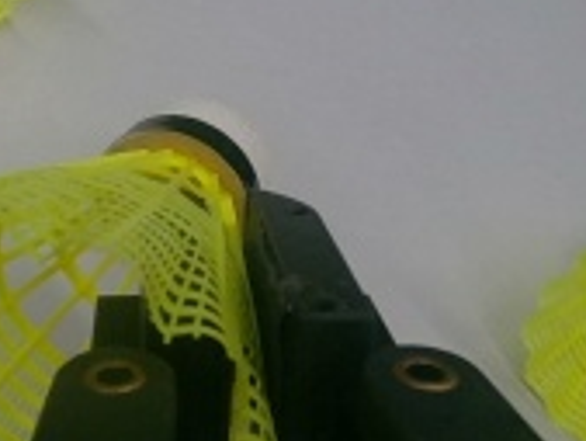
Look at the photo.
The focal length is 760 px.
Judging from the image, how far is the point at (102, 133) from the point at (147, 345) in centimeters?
11.7 centimetres
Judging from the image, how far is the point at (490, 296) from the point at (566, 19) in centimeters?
16.6 centimetres
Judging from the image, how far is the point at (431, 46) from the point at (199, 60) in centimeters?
9.6 centimetres
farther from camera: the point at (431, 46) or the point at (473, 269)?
the point at (431, 46)
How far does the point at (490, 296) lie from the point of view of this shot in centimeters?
21.9 centimetres
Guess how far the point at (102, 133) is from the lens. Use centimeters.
18.8 centimetres
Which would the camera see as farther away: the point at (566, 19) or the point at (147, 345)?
the point at (566, 19)
